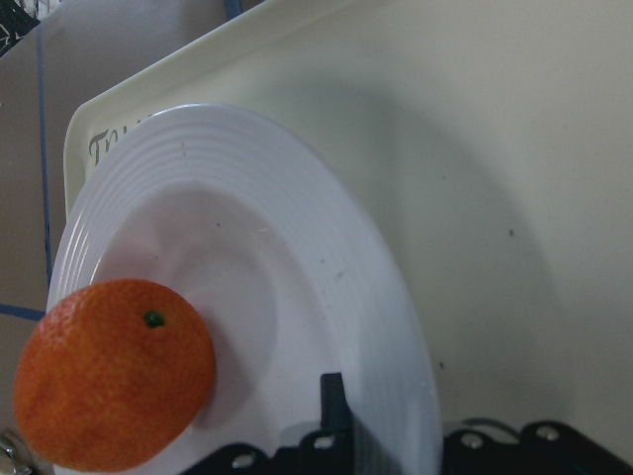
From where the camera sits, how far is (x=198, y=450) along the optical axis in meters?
0.206

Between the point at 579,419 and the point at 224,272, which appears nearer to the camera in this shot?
the point at 579,419

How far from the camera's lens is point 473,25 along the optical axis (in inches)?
5.67

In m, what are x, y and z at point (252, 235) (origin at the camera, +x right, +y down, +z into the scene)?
(-0.025, -0.001, 0.173)

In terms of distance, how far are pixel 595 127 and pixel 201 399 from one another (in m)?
0.172

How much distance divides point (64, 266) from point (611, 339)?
9.28 inches

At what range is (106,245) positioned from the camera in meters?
0.215

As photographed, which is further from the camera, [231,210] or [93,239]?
[93,239]

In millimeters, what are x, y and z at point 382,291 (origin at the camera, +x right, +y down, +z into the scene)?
(16, 14, 118)

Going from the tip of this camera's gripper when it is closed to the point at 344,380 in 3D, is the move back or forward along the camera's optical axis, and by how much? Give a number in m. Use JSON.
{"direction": "back", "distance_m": 0.037}

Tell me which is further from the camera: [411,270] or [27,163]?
[27,163]

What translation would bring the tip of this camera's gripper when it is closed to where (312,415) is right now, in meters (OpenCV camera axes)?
(-0.014, 0.005, 0.002)

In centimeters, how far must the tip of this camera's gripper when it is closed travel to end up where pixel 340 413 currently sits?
3.2

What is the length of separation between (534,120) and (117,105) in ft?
0.791

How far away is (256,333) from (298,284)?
0.112ft

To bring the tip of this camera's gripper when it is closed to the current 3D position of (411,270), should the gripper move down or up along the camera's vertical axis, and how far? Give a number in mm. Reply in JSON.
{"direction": "up", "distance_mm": 46}

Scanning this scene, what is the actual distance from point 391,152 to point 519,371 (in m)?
0.082

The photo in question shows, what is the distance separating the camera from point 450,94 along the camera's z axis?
0.149 metres

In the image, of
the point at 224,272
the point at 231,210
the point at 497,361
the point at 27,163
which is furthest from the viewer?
the point at 27,163

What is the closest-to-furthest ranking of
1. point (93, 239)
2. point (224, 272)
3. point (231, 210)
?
point (231, 210) < point (224, 272) < point (93, 239)

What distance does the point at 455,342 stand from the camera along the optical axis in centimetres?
14.9

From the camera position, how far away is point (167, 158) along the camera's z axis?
0.584 feet

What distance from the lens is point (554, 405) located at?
0.131 metres

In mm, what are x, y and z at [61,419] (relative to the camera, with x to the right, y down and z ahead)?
(-89, 63, 159)

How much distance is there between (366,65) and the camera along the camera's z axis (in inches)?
6.68

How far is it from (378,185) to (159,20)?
0.177 m

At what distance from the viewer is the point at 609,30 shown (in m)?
0.121
